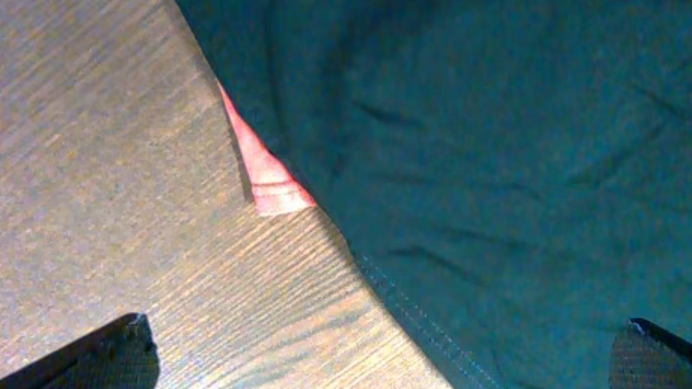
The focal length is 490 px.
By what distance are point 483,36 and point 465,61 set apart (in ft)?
0.045

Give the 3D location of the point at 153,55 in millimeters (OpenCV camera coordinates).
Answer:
(-96, -70, 249)

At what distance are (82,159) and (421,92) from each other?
6.91 inches

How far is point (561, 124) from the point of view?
22.9cm

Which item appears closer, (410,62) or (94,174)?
(410,62)

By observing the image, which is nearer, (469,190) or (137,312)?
(469,190)

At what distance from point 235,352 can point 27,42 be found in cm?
19.0

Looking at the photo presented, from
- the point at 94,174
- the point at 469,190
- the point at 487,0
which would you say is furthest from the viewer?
the point at 94,174

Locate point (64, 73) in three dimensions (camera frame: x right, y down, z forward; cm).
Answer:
(-14.0, -6.1, 25.1)

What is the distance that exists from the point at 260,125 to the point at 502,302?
0.504ft

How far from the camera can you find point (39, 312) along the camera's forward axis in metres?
0.274

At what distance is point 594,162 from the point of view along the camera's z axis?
0.765 feet

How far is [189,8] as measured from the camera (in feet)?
0.755

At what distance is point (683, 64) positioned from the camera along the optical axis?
0.219 m

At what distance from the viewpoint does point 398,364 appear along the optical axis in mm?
277

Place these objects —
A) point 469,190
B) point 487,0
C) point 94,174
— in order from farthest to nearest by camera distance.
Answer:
point 94,174 → point 469,190 → point 487,0

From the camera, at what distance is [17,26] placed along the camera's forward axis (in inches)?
9.72

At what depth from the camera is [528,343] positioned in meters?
0.260

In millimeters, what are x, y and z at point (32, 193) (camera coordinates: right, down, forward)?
(-160, -1, 263)

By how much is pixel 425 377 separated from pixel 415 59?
0.574ft

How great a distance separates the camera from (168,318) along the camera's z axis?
0.274 metres

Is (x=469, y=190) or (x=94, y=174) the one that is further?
(x=94, y=174)

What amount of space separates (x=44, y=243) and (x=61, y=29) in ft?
0.361
